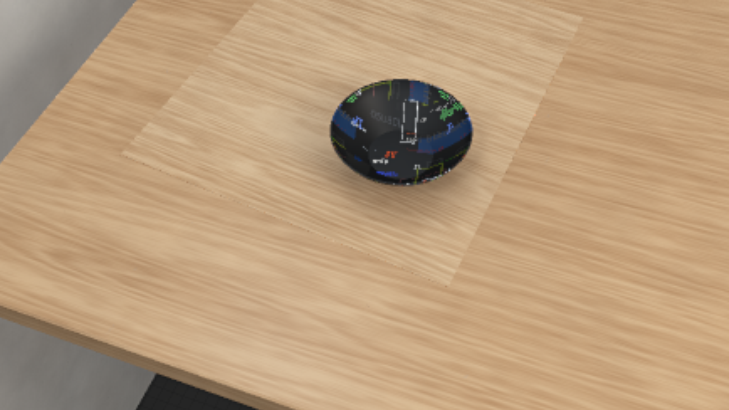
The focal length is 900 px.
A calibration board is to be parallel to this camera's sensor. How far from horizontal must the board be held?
around 38°
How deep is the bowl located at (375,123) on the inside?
around 3.6 cm
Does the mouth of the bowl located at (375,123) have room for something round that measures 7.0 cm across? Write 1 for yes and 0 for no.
1
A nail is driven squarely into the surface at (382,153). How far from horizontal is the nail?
around 90°
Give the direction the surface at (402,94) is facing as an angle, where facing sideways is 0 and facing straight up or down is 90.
around 41°
